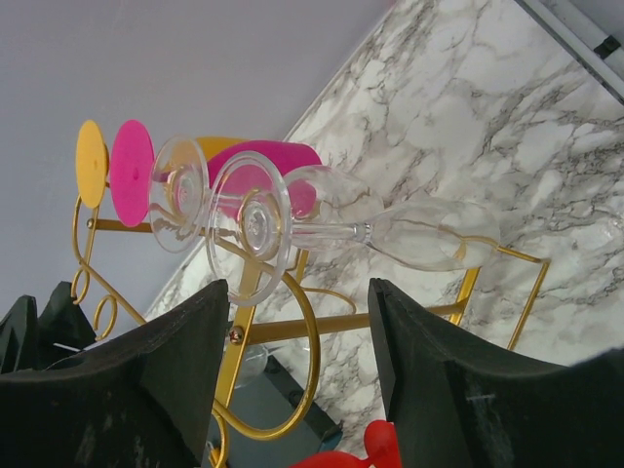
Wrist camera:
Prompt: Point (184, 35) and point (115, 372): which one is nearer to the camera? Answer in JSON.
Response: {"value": "point (115, 372)"}

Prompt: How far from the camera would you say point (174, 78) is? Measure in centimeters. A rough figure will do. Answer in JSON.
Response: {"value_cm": 48}

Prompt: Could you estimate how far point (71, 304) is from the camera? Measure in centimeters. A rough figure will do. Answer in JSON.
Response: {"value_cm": 39}

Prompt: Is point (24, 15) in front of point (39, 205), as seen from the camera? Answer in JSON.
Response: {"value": true}

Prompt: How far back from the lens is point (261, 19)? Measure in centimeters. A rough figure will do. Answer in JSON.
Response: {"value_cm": 46}

